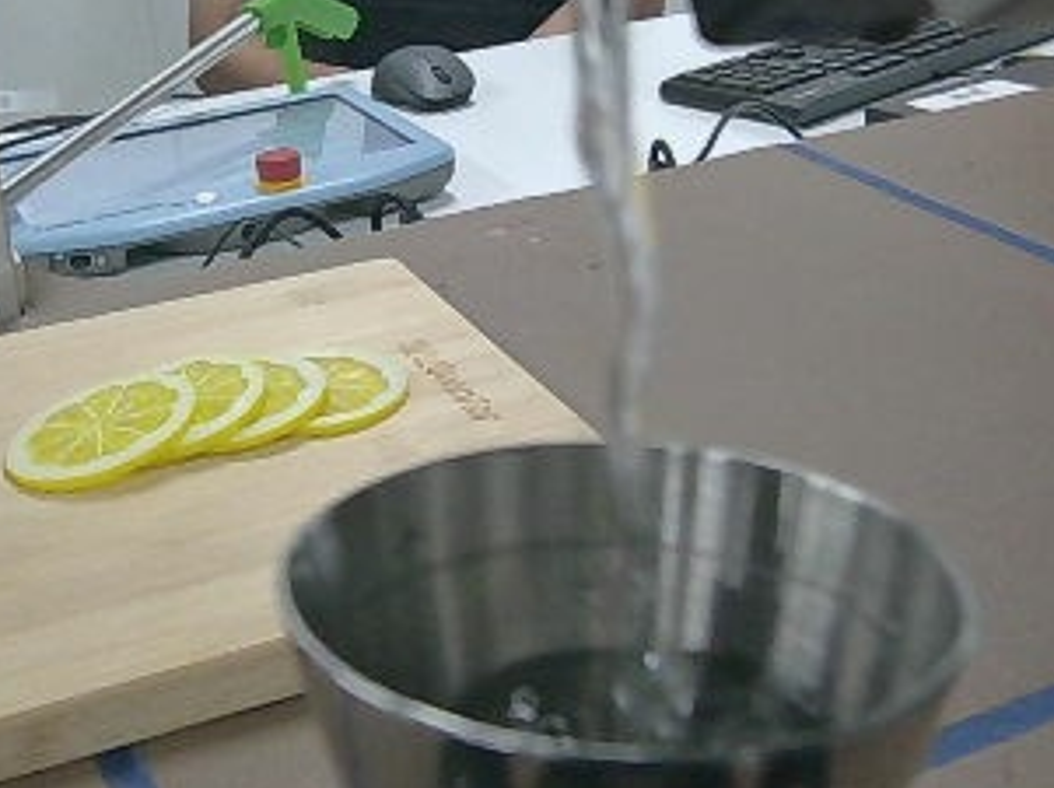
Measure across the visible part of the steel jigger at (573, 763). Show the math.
Actual span ≈ 3.8 cm
Endpoints: (334, 763), (922, 763)
Span in pixels = 922 − 334 = 588 px
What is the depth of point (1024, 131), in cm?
79.0
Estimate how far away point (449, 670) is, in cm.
13.3
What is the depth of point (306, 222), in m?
1.027
